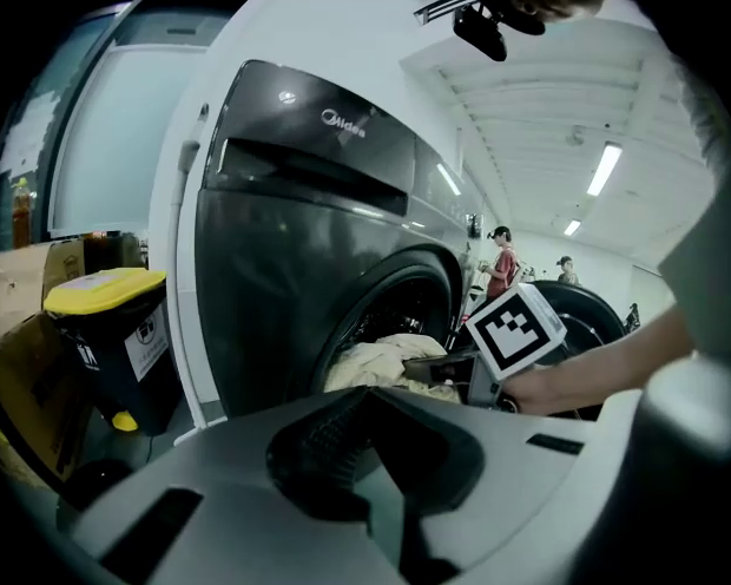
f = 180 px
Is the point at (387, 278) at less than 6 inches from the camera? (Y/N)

N

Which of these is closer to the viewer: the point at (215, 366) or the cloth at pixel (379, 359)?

point at (215, 366)

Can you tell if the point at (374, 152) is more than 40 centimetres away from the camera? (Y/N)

N

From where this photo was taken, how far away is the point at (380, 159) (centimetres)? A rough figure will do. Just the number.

16

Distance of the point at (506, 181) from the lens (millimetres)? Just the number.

2742

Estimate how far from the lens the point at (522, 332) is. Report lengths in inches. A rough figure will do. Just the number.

5

